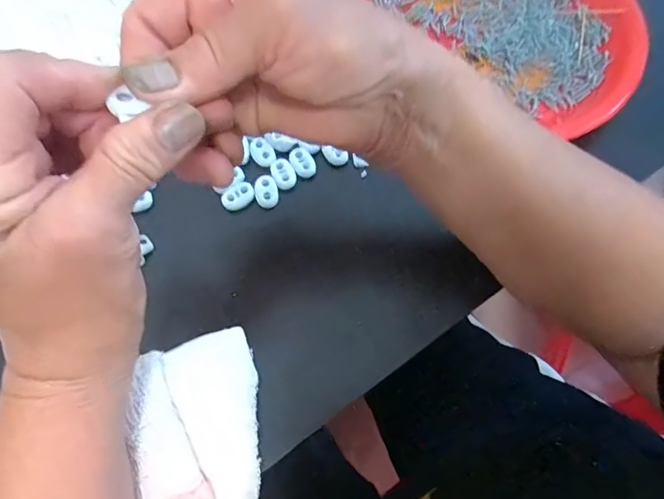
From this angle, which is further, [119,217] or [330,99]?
[330,99]

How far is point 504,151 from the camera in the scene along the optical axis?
21.5 centimetres

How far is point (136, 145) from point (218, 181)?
44mm

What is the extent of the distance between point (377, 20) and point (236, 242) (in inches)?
6.74

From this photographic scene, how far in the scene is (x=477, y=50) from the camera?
356mm

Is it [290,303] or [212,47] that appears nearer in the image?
[212,47]

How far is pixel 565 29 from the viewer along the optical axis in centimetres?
36.4

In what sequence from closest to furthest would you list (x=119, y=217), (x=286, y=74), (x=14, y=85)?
(x=14, y=85), (x=119, y=217), (x=286, y=74)

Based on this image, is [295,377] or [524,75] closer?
[295,377]

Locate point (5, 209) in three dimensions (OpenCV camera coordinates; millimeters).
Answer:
(-98, -12, 140)

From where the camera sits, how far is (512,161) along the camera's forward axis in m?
0.22

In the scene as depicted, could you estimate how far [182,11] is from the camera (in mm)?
184

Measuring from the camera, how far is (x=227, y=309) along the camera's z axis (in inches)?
11.56

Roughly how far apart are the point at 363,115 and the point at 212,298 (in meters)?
0.16

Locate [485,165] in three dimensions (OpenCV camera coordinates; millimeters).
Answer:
(72, -39, 220)

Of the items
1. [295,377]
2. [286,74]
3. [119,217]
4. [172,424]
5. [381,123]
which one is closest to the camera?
[119,217]

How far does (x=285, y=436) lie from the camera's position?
0.862 ft

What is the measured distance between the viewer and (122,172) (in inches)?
6.35

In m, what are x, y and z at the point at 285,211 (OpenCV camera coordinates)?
(-0.031, -0.026, 0.312)

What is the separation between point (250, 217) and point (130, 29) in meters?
0.14

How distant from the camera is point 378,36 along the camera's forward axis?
0.18 metres

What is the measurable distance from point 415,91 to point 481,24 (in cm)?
21.8

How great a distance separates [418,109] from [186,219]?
0.17 meters
